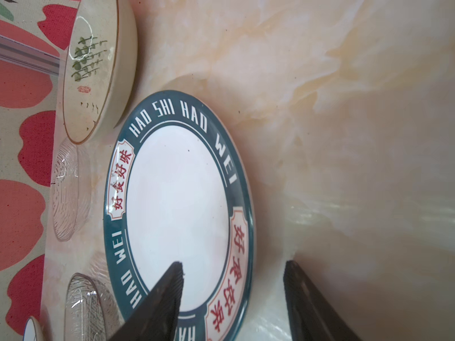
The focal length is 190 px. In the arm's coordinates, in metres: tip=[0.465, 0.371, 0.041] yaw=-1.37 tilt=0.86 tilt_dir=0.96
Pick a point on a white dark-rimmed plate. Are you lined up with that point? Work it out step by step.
White dark-rimmed plate: at (175, 207)
Going straight down, the gripper lands at: (239, 267)
Gap right in the picture ≈ -0.068 m
Gap up in the picture ≈ 0.024 m
Picture right, in the arm's axes = (cos(yaw), sin(yaw)) = (cos(-1.37), sin(-1.37)) = (0.199, -0.980)
Picture up, in the arm's axes = (-sin(yaw), cos(yaw)) = (0.980, 0.199)
Move = gap right * picture right + gap up * picture up = -0.068 * (0.199, -0.980) + 0.024 * (0.980, 0.199) = (0.010, 0.071) m
New position = tip + move = (0.465, 0.371) + (0.010, 0.071) = (0.475, 0.442) m
Distance to move = sqrt(0.010^2 + 0.071^2) = 0.072 m
Lined up (within 0.02 m)? 0.072 >= 0.02, so no
